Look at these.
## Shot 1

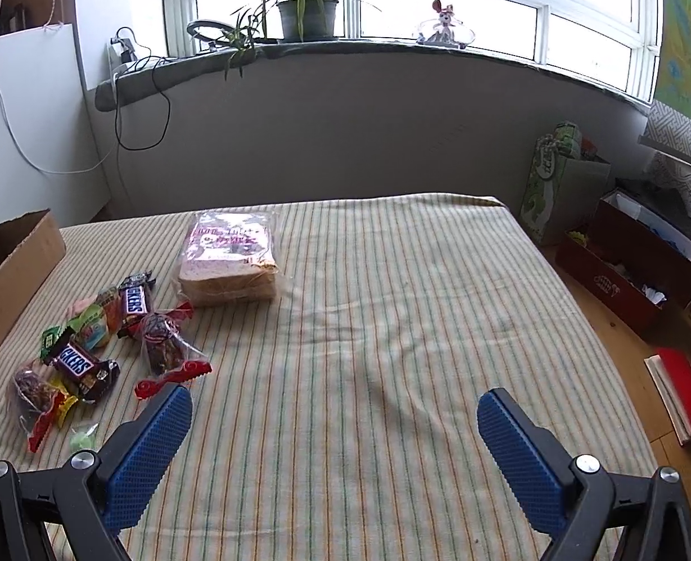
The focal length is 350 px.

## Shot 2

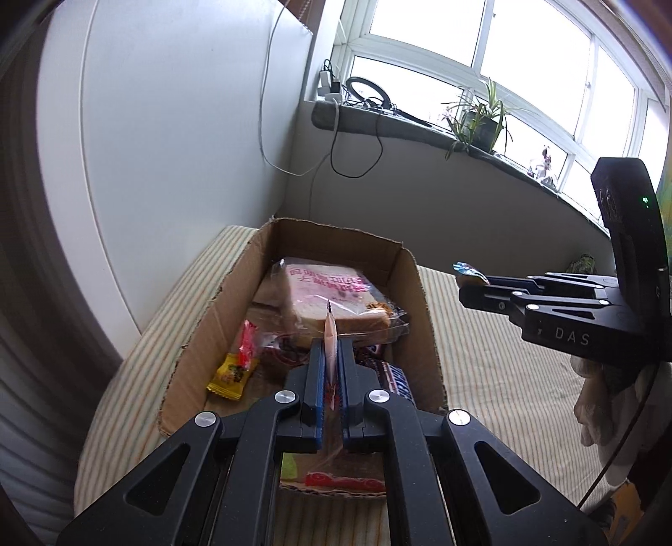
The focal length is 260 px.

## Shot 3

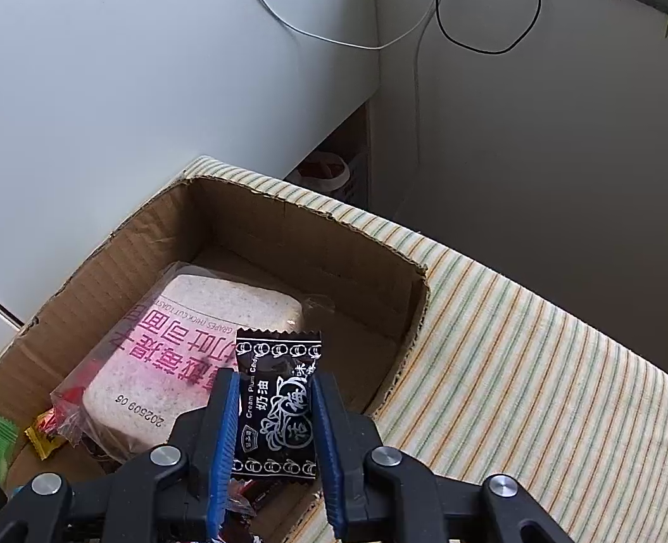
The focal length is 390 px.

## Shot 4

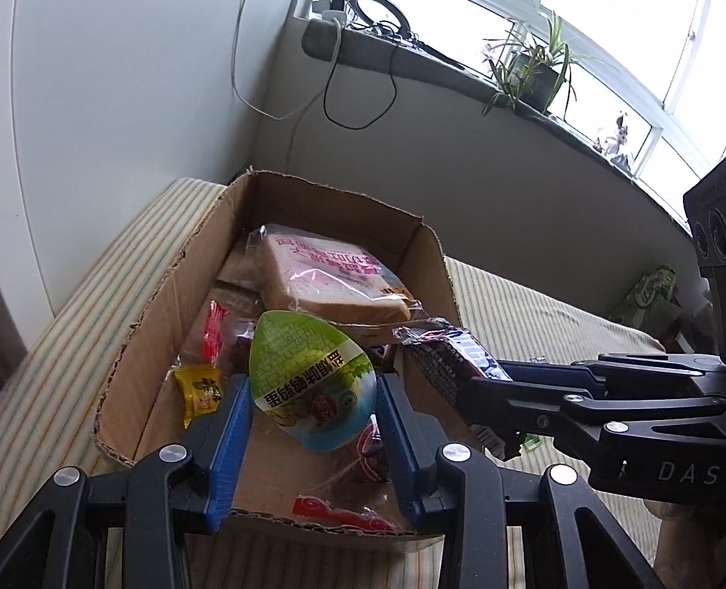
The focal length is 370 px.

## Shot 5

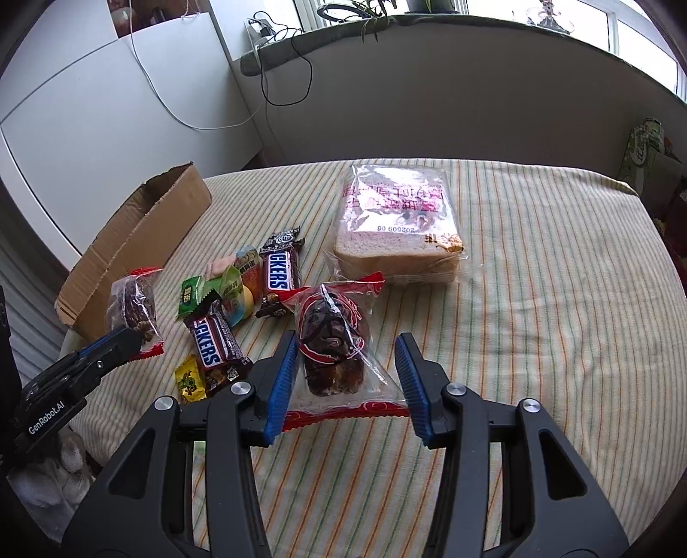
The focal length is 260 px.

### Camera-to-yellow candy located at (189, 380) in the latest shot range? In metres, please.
approx. 0.154 metres

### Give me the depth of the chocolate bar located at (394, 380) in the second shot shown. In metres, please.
approx. 0.177 metres

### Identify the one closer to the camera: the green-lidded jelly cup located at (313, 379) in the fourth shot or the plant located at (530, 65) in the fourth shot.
the green-lidded jelly cup

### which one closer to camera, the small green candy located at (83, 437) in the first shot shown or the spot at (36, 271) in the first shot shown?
the small green candy located at (83, 437) in the first shot shown

